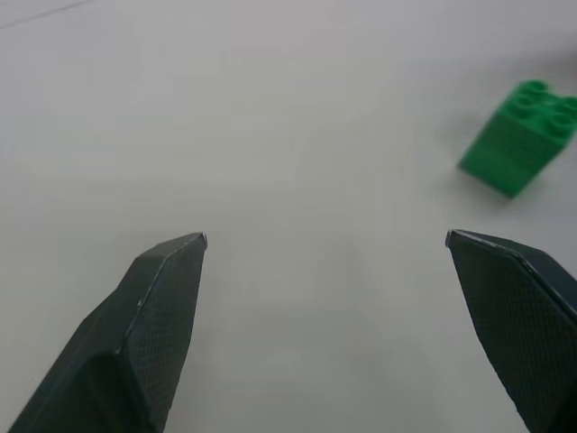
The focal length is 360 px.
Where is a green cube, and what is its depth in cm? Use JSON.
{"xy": [532, 126], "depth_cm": 14.8}
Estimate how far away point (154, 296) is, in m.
0.065
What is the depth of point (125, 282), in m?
0.067
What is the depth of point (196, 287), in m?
0.092
